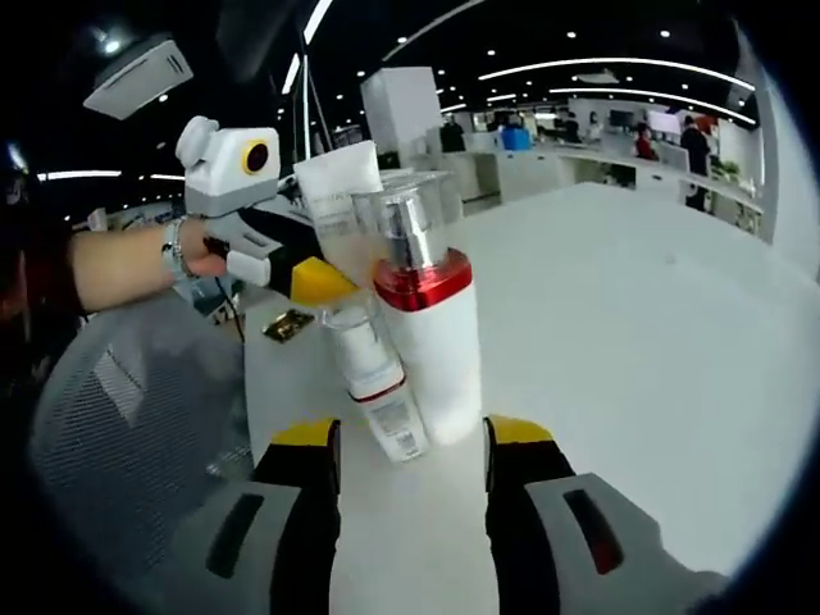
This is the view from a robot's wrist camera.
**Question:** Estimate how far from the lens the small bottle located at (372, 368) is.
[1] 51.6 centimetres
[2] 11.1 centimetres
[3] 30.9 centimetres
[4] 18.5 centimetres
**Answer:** 2

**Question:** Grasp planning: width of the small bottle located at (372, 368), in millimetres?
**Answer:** 27 millimetres

